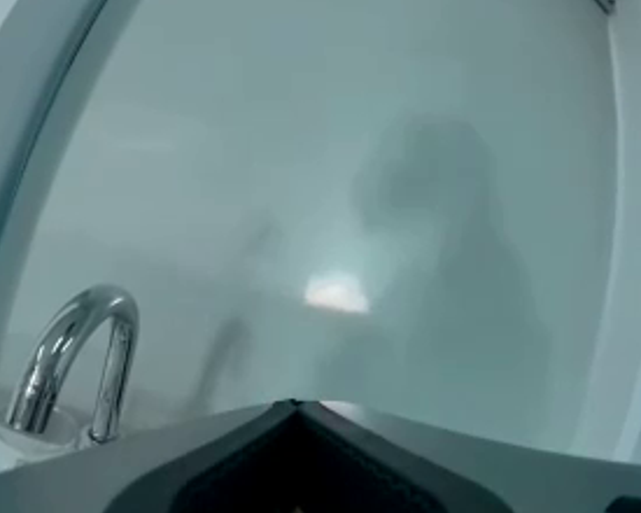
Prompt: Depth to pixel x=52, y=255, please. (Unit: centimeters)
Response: 42.3 cm

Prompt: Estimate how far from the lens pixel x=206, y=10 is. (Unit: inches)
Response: 19.9 in

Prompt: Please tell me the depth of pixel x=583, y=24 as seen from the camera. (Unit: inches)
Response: 41.1 in

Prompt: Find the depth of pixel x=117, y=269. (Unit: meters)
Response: 0.461 m

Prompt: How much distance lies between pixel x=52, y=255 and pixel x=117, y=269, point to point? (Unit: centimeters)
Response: 9.9 cm

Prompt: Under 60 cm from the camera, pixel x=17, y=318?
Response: Yes

